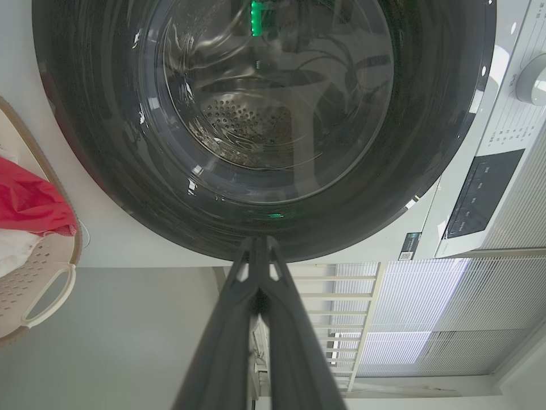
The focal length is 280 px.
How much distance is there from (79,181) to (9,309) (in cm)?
21.5

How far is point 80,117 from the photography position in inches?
13.11

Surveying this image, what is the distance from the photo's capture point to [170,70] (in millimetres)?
348

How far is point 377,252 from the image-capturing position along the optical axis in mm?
449

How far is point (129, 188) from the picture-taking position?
1.242ft

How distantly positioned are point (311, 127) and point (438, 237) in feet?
0.840

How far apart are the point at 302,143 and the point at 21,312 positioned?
485 mm

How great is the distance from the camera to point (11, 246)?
339mm

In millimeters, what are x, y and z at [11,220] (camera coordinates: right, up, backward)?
(-331, -19, -321)

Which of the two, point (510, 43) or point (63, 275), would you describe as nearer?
point (510, 43)

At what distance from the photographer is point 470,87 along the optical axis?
0.294m

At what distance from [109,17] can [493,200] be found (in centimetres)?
54.0

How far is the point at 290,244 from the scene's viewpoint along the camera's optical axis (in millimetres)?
431

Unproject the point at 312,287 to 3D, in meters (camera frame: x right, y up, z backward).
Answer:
(0.256, -0.528, -1.755)

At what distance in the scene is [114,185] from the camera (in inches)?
14.61
